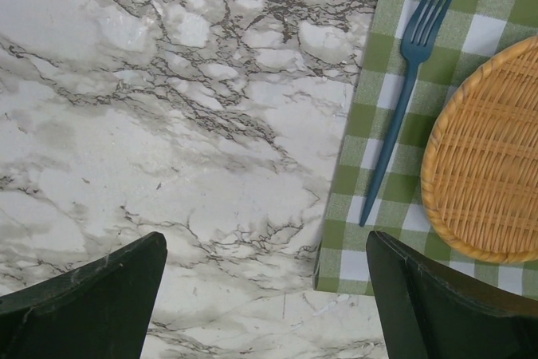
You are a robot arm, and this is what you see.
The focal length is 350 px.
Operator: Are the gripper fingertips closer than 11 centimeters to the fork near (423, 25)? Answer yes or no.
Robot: no
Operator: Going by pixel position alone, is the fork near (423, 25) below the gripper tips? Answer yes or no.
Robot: No.
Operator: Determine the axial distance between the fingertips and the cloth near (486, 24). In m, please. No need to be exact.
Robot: I'd say 0.16 meters.
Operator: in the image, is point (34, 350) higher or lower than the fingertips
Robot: In the image, point (34, 350) appears lower than the fingertips.
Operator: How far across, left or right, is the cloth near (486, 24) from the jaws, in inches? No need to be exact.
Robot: That's 6 inches to the right.
